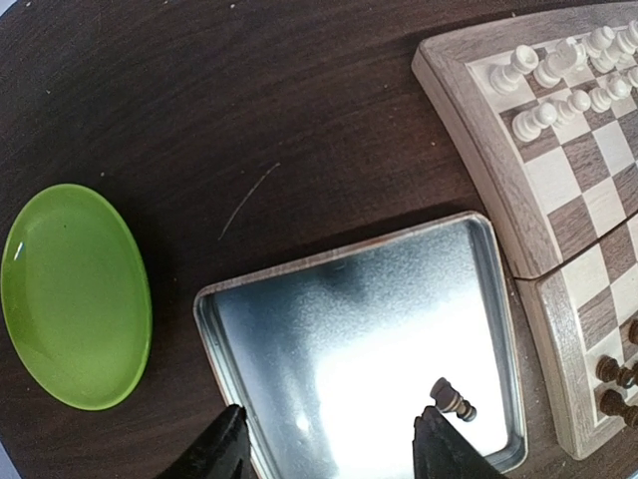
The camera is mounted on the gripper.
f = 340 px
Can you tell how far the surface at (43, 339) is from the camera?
~18.0 cm
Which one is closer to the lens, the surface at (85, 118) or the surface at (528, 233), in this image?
The surface at (528, 233)
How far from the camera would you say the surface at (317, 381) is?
~18.1 cm
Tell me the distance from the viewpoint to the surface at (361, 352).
~18.0 cm
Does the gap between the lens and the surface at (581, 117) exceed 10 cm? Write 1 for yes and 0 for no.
1
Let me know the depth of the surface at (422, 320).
~17.9 cm
